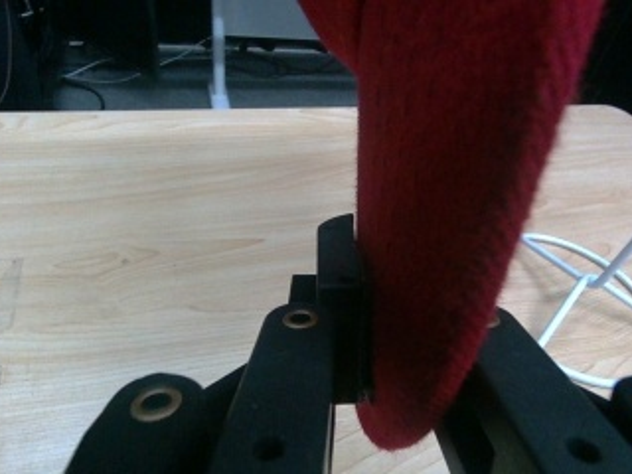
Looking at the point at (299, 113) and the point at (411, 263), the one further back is the point at (299, 113).
